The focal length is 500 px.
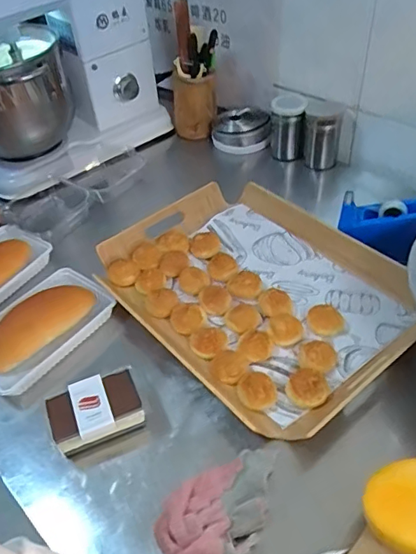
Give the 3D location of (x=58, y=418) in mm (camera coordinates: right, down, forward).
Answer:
(-175, 165, 571)

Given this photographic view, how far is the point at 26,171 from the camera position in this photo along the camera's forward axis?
951 millimetres

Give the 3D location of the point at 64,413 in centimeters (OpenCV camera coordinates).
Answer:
(-16.9, 16.1, 57.6)

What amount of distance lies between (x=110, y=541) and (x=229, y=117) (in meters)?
0.831

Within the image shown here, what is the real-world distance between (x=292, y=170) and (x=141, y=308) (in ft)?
1.560

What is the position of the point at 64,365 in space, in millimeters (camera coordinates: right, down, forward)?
(-202, 124, 687)

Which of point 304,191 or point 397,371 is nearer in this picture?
point 397,371

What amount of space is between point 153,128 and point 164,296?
497 millimetres

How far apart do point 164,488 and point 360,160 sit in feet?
2.331

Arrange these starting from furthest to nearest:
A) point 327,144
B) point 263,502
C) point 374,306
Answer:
point 327,144
point 374,306
point 263,502

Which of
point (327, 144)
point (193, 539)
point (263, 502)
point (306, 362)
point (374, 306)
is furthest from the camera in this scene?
point (327, 144)

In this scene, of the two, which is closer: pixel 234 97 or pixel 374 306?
pixel 374 306

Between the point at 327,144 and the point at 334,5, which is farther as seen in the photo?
the point at 327,144

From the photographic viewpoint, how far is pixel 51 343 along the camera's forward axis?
67.3 cm

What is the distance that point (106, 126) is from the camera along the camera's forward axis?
1038 mm

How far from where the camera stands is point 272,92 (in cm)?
101.6

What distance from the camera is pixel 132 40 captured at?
967 millimetres

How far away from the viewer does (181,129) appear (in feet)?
3.524

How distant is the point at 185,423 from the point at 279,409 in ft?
0.377

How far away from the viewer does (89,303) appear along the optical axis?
723 mm

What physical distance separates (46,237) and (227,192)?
16.98 inches

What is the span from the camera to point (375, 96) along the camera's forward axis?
2.914 ft

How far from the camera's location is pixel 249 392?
1.938ft
